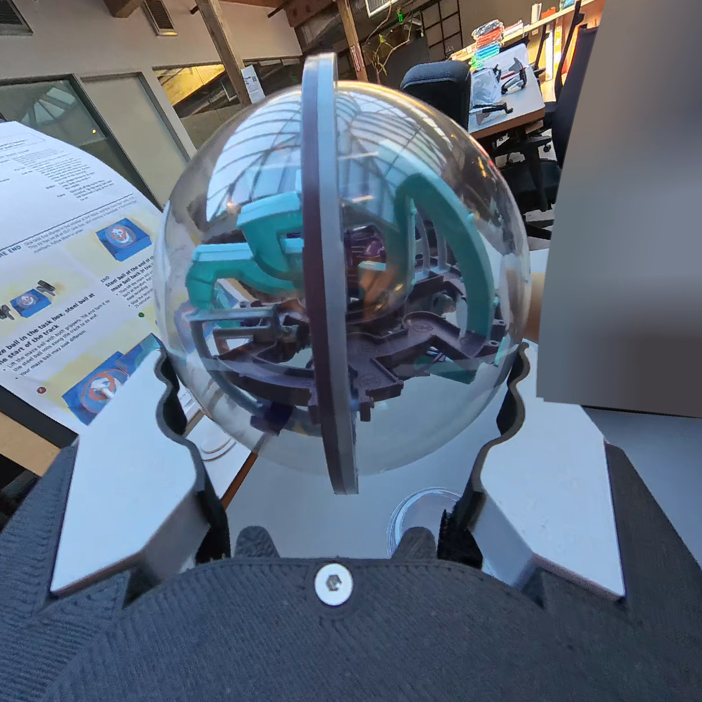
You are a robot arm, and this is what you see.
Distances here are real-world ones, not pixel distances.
distance from the spot at pixel column 255, row 450 to the spot at pixel column 103, row 79 is roughly five thousand seven hundred ten millimetres
The camera is separated from the spot at pixel column 342, row 353 by eighty-one millimetres.
Depth comparison of the spot at pixel column 255, row 450 and the spot at pixel column 465, row 90: the farther is the spot at pixel column 465, row 90.
